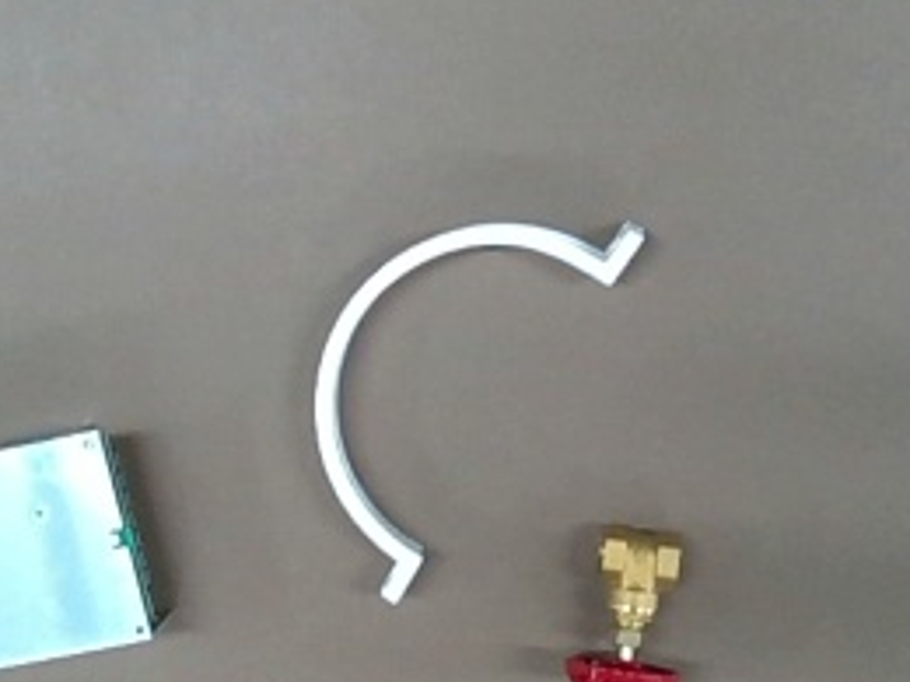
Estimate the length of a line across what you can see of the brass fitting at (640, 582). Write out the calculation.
Physical span ≈ 5.4 cm
Edges: (640, 529), (640, 645)
Apparent span = 645 − 529 = 116 px
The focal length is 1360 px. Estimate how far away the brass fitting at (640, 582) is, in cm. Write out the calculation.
Distance from the camera = focal length × physical span / apparent span = 1360 × 5.4 / 116 = 63.3 cm
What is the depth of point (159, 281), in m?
0.621
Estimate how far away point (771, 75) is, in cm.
58.6
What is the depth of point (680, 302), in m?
0.605
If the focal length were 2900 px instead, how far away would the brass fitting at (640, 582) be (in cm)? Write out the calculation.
Distance from the camera = focal length × physical span / apparent span = 2900 × 5.4 / 116 = 135.0 cm
